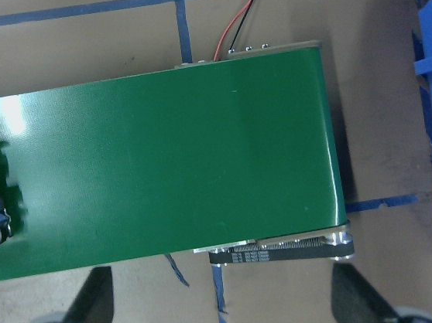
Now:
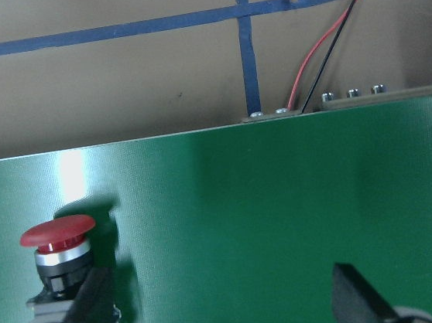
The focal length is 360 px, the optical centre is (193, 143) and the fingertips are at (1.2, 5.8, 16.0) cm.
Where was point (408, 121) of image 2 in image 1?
[283, 67]
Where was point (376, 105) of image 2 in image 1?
[262, 56]
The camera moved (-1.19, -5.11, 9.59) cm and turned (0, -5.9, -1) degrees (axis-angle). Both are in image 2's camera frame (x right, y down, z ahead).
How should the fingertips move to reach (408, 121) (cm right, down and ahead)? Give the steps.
In image 1: (283, 67)
Lens distortion: small
Corrected for the turn = (283, 67) rotated by (0, 5.9, 1) degrees = (325, 67)
Shift in x = 325 - 408 = -83 px
Pixels from centre = 325 - 193 = 132 px
Depth = (focal length * move right - pixels from centre * move ahead) / shift = (360 * (-1.19) - 132 * 9.59) / (-83) = (-428.4 - 1265.88) / (-83) = -1694.28 / (-83) = 20.4 cm
Right of the camera = (x - centre x) * depth / focal length = (408 - 193) * 20.4 / 360 = 12.2 cm
Down from the camera = (y - centre y) * depth / focal length = (121 - 143) * 20.4 / 360 = -1.2 cm
Offset = (right, down, depth) - fingertips = (12.2, -1.2, 20.4) - (1.2, 5.8, 16.0) = (11.0, -7.0, 4.4) cm
Is that point where the fingertips would close? no
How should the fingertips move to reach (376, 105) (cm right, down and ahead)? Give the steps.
In image 1: (262, 56)
Lens distortion: small
Corrected for the turn = (262, 56) rotated by (0, 5.9, 1) degrees = (303, 55)
Shift in x = 303 - 376 = -73 px
Pixels from centre = 303 - 193 = 110 px
Depth = (focal length * move right - pixels from centre * move ahead) / shift = (360 * (-1.19) - 110 * 9.59) / (-73) = (-428.4 - 1054.9) / (-73) = -1483.3 / (-73) = 20.3 cm
Right of the camera = (x - centre x) * depth / focal length = (376 - 193) * 20.3 / 360 = 10.3 cm
Down from the camera = (y - centre y) * depth / focal length = (105 - 143) * 20.3 / 360 = -2.1 cm
Offset = (right, down, depth) - fingertips = (10.3, -2.1, 20.3) - (1.2, 5.8, 16.0) = (9.1, -7.9, 4.3) cm
Is that point where the fingertips would close? no
